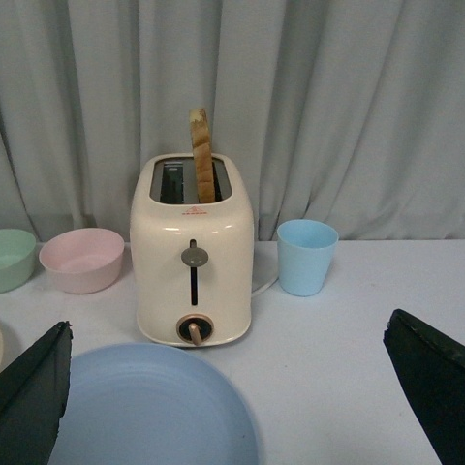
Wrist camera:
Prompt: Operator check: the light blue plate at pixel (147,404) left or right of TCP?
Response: That's left.

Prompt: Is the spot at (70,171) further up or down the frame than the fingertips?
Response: In the frame, the spot at (70,171) appears further up.

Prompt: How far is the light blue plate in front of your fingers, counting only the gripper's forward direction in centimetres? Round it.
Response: About 17 cm.

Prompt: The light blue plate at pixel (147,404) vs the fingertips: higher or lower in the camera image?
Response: The light blue plate at pixel (147,404) is lower in the camera image.

